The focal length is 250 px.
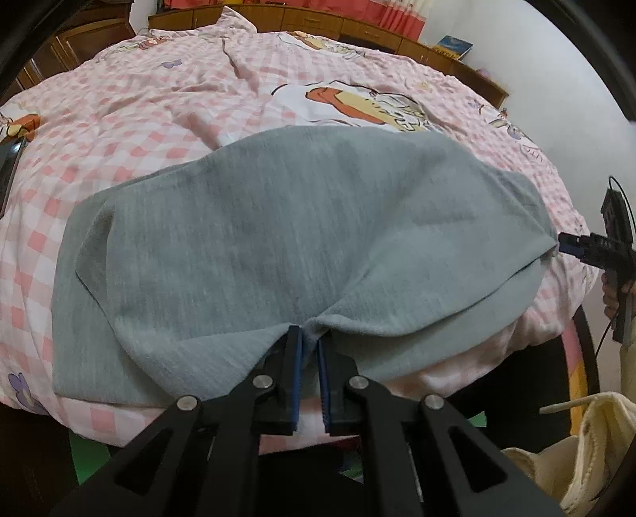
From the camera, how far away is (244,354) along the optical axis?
0.10 m

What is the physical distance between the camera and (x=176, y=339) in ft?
0.33

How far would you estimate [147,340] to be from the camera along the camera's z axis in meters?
0.10

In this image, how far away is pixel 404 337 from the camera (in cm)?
13.0

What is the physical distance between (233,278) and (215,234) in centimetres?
2.6

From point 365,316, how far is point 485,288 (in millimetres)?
119

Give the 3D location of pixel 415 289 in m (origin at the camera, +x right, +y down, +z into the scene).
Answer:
(0.064, 0.011, 0.135)

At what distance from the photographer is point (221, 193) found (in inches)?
5.07

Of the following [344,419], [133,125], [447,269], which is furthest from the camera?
[133,125]

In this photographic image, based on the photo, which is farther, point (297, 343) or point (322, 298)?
point (322, 298)

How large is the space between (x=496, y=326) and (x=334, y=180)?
0.17m

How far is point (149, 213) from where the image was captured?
123 millimetres

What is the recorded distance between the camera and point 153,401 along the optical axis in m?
0.10

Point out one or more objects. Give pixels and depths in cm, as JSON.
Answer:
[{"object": "bed", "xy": [139, 119], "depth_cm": 18.5}, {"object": "pants", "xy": [278, 245], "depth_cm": 12.3}]

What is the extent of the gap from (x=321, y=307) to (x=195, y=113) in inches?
8.44

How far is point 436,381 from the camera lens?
15.7 cm

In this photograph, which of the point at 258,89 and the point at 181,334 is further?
the point at 258,89

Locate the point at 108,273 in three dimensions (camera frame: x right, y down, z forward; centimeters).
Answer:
(-11.6, 0.1, 10.7)
